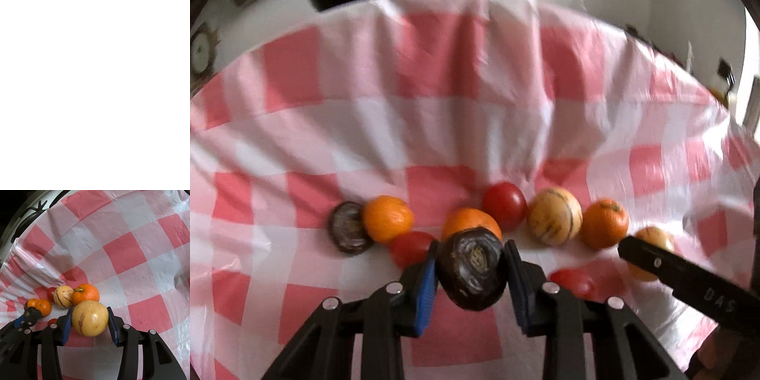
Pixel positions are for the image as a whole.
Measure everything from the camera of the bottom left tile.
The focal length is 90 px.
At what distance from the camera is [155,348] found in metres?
0.04

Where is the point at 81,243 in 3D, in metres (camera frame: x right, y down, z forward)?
(-0.020, -0.065, 0.129)

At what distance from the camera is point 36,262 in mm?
142

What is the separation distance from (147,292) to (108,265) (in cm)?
7.7

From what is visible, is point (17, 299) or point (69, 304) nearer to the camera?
point (69, 304)

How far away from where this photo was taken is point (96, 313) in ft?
0.30

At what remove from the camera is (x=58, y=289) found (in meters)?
0.16

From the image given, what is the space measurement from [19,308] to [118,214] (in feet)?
1.36

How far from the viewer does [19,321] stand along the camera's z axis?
0.385 feet

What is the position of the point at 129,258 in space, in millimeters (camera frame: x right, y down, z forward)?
(54, -42, 132)

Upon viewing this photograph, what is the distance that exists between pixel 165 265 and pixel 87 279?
14.2 cm

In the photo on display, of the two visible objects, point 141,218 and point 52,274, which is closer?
point 141,218

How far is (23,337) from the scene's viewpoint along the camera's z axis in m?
0.05

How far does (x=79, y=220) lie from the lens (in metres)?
0.10

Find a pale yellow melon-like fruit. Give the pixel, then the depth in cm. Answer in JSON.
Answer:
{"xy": [90, 318], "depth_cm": 8.7}

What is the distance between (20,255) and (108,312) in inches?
7.22

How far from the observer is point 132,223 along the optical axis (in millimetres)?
105

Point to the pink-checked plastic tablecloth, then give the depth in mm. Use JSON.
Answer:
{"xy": [125, 255], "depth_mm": 134}
